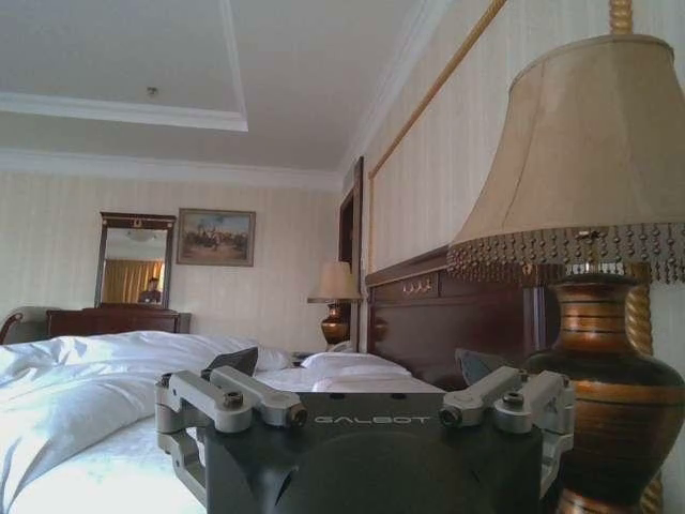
Operator: I need to know which of the spot at pixel [288, 200] and the spot at pixel [370, 174] is farther from the camera.
Robot: It would be the spot at pixel [288, 200].
Operator: Tell me the distance between the camera and the spot at pixel [356, 79].
Robot: 287 cm, roughly.
Operator: What's the camera's distance to the spot at pixel [151, 92]?
Robot: 330 cm.
Operator: distance between the spot at pixel [288, 200] and the spot at pixel [356, 79]?
Robot: Looks like 199 cm.
Operator: Estimate the camera's range to the spot at pixel [212, 202].
Robot: It's 453 cm away.
